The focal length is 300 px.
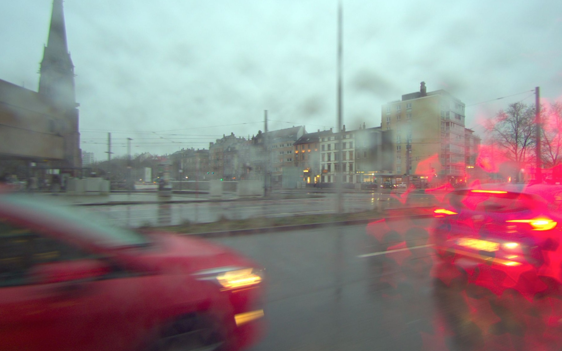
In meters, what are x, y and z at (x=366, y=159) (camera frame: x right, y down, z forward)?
(3.66, -0.66, 12.99)

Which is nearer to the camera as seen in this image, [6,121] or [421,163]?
[6,121]

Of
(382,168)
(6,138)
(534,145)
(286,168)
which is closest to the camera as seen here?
(382,168)

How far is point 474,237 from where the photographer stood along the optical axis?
4483 mm

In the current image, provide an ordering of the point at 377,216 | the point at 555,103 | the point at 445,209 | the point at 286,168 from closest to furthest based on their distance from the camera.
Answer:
the point at 445,209, the point at 377,216, the point at 555,103, the point at 286,168

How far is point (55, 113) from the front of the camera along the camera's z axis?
2496 centimetres

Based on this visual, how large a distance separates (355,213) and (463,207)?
6.72 meters

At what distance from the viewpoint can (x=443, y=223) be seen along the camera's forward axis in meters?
4.82

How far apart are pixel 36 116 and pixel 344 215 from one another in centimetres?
2470

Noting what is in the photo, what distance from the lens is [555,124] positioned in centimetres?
2225

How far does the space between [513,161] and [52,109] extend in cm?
9013

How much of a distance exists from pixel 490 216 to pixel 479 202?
246mm

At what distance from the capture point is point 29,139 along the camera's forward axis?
73.7ft

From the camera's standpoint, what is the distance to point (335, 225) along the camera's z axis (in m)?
9.02

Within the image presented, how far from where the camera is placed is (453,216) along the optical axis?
474 cm

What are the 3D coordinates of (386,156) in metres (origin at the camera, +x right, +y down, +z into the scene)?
(4.27, -0.74, 12.22)

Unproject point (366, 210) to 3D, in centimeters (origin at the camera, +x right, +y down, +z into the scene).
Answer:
(355, 140, 1256)

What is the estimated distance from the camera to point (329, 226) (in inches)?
348

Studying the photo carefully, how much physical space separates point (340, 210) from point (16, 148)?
76.1ft

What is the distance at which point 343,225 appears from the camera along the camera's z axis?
8.85 m

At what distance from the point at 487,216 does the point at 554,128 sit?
25.2 m

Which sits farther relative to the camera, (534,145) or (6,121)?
(6,121)

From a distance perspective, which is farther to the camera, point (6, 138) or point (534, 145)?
point (6, 138)
